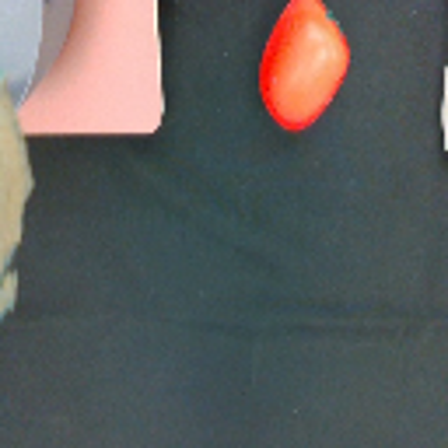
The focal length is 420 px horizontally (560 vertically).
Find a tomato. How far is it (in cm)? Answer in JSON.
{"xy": [302, 64], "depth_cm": 28.0}
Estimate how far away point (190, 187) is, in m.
0.34
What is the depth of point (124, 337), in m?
0.38
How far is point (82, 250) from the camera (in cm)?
35.3
